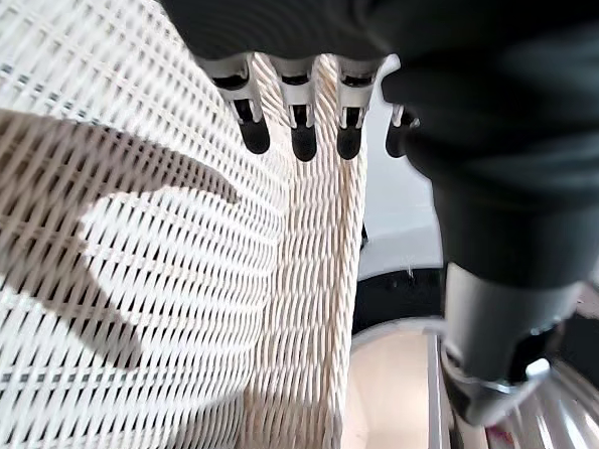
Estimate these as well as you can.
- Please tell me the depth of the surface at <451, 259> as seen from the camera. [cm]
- Its depth is about 6.4 cm.
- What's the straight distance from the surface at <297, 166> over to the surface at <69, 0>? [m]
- Somewhere around 0.180 m.
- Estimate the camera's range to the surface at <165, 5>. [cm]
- 6.9 cm or so.
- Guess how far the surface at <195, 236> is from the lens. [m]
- Roughly 0.192 m.
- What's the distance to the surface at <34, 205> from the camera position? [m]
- The camera is 0.118 m from the surface at <34, 205>.
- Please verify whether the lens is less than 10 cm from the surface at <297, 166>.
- no
